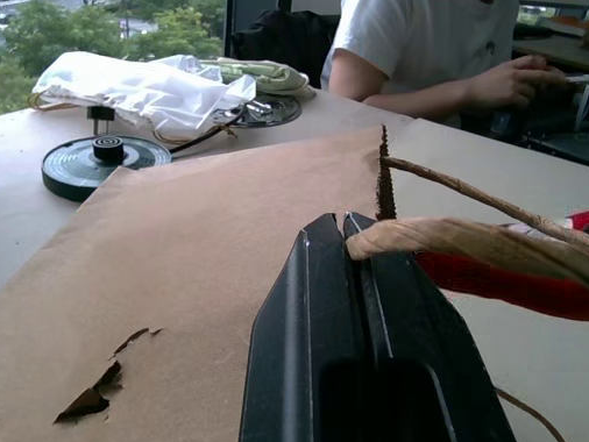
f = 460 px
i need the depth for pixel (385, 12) 0.813m
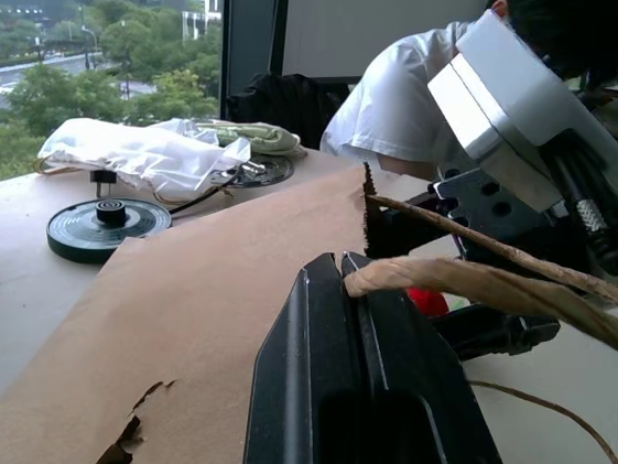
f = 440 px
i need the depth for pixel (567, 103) 0.098m
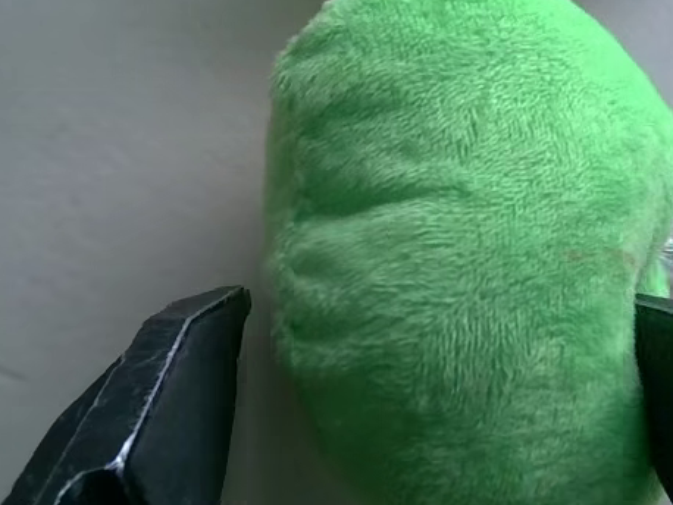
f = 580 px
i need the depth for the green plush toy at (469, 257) 0.073m
